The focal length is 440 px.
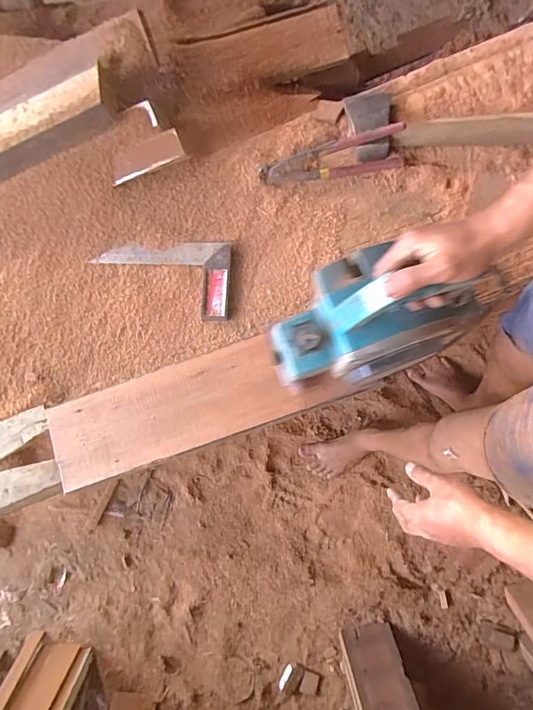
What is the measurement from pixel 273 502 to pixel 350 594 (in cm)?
30.3

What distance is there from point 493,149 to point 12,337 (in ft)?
2.586

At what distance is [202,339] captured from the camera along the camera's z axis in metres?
0.664

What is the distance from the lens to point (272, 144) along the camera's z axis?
708mm

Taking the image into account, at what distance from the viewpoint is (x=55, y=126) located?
61.8 centimetres

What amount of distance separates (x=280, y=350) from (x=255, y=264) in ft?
0.560

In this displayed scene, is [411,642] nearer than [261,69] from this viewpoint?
No

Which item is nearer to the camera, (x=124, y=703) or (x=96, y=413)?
(x=96, y=413)

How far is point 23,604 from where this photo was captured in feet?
3.811

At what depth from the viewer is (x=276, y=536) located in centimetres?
120.6

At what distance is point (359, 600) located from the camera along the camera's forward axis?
114.3cm

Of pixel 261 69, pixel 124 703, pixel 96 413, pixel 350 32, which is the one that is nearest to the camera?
pixel 96 413

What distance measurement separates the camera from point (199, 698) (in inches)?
44.45

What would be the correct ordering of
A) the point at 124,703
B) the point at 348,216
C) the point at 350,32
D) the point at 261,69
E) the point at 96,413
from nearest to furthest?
the point at 96,413 → the point at 348,216 → the point at 261,69 → the point at 124,703 → the point at 350,32

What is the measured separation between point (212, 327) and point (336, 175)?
0.999 feet

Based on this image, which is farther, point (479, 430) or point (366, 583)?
point (366, 583)

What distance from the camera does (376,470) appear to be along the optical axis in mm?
1237

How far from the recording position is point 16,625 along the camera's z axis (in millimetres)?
1148

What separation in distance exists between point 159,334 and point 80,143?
0.302m

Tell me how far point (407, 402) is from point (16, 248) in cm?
102.4

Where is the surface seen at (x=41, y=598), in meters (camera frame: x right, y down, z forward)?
(-0.593, 0.644, 1.166)

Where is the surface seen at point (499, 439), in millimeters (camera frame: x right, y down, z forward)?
(323, 117, 611)

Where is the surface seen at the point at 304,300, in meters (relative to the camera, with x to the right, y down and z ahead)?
(0.057, -0.082, 0.665)
